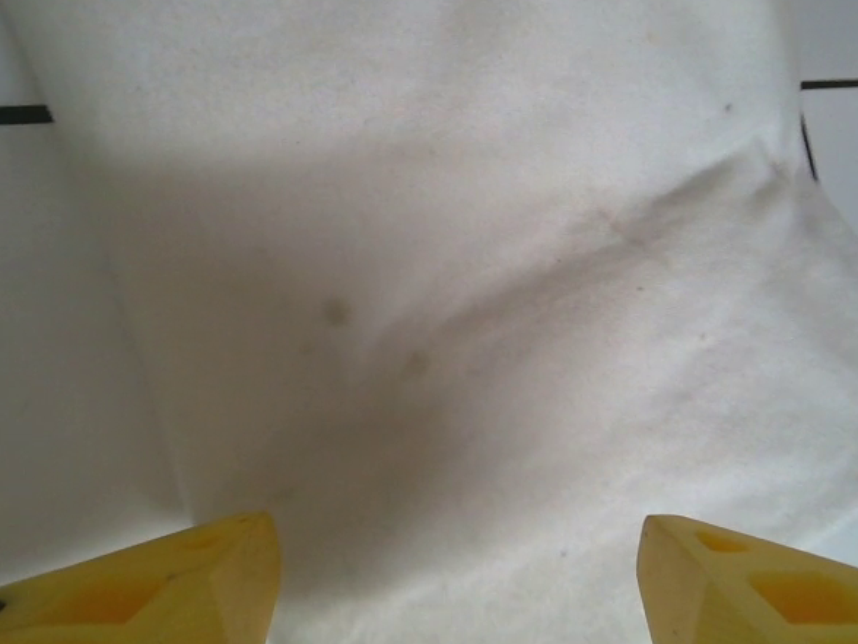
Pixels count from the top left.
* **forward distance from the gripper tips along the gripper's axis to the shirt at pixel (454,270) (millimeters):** 65
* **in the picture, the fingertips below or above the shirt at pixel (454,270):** below
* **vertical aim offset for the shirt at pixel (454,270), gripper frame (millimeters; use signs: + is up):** +23
